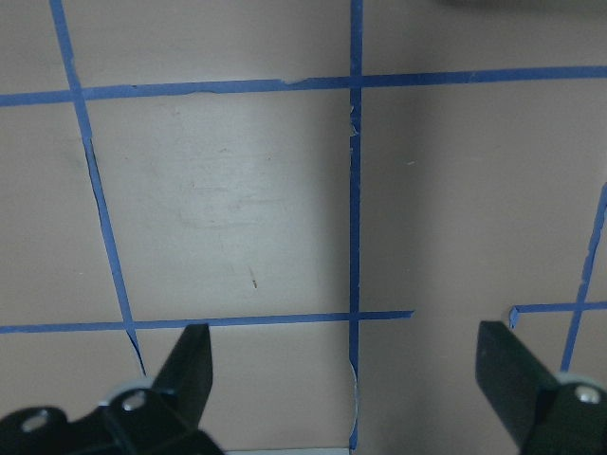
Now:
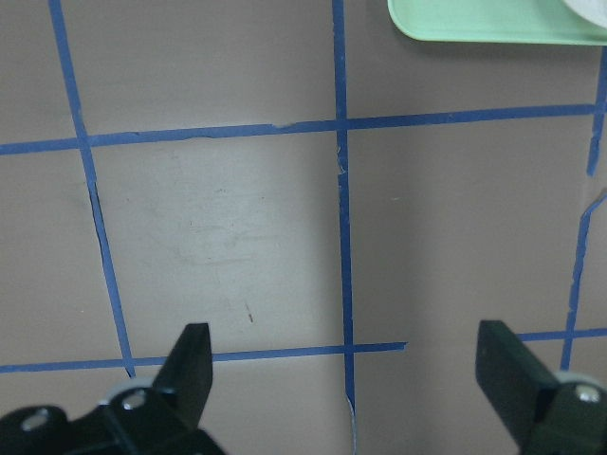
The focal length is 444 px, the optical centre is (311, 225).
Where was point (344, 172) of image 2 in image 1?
[357, 133]
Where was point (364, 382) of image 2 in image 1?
[368, 349]
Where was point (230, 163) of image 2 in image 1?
[235, 121]
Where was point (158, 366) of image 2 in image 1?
[160, 329]
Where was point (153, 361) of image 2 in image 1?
[154, 325]
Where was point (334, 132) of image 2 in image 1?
[347, 89]
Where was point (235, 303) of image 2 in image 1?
[239, 268]
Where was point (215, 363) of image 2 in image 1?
[217, 329]
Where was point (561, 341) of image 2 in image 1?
[571, 313]
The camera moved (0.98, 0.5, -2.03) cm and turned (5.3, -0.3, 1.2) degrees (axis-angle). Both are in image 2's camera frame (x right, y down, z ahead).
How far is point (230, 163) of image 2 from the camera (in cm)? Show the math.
In image 1: (235, 121)
Lens distortion: small
With the camera's turn undone = (235, 121) rotated by (-5.3, 0.3, -1.2) degrees = (237, 165)
Shift in x = 237 - 230 = 7 px, too small to triangulate
Estimated depth ≈ 42.0 cm
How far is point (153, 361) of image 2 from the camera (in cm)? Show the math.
In image 1: (154, 325)
Lens distortion: small
With the camera's turn undone = (154, 325) rotated by (-5.3, 0.3, -1.2) degrees = (155, 372)
Shift in y = 372 - 361 = 11 px
Pixels from centre = 372 - 225 = 147 px
Depth = (focal length * move down - pixels from centre * move ahead) / shift = (444 * 0.5 - 147 * (-2.03)) / 11 = (222 - (-298.41)) / 11 = 520.41 / 11 = 47.3 cm
